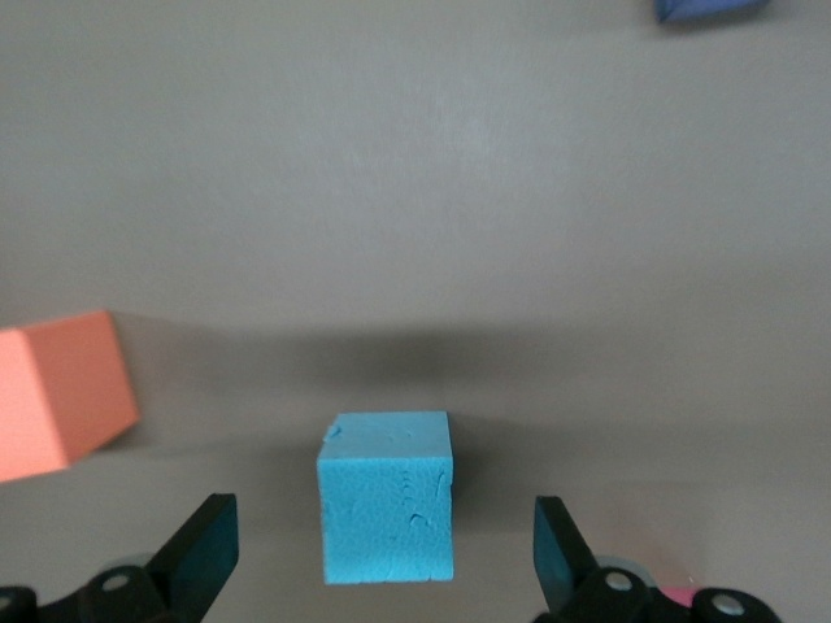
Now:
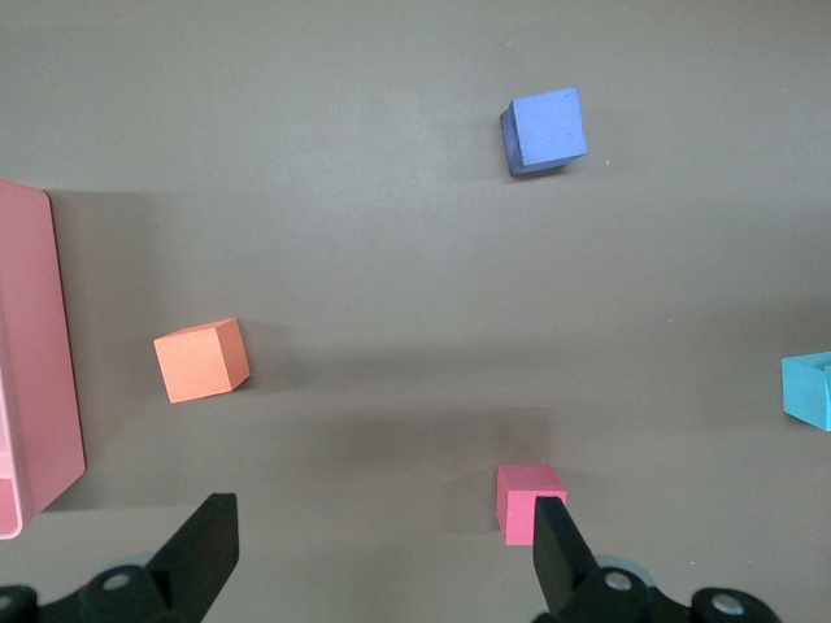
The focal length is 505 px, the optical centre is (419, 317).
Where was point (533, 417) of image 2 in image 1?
[677, 499]
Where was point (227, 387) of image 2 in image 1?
[52, 461]
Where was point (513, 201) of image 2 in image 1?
[661, 78]
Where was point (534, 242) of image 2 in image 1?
[698, 161]
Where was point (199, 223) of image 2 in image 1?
[23, 116]
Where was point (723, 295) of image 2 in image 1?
out of view
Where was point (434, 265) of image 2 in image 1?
[500, 206]
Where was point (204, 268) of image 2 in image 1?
[39, 208]
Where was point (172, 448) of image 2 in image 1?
out of view
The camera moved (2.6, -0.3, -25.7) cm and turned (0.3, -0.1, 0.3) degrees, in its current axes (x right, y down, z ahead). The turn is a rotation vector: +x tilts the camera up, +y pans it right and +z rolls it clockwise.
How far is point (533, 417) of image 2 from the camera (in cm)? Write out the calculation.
Match in image 1: (677, 499)
Lens distortion: small
With the camera's turn undone = (677, 499) rotated by (-0.3, 0.1, -0.3) degrees = (680, 501)
Shift in x = 680 - 533 = 147 px
Pixels from centre = 680 - 419 = 261 px
Depth = (focal length * move right - pixels from centre * move ahead) / shift = (505 * 2.6 - 261 * (-25.7)) / 147 = (1313 - (-6707.7)) / 147 = 8020.7 / 147 = 54.6 cm
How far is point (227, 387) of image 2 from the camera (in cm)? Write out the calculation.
Match in image 1: (52, 461)
Lens distortion: small
With the camera's turn undone = (52, 461) rotated by (-0.3, 0.1, -0.3) degrees = (54, 466)
Shift in x = 54 - 227 = -173 px
Pixels from centre = 54 - 419 = -365 px
Depth = (focal length * move right - pixels from centre * move ahead) / shift = (505 * 2.6 - (-365) * (-25.7)) / (-173) = (1313 - 9380.5) / (-173) = -8067.5 / (-173) = 46.6 cm
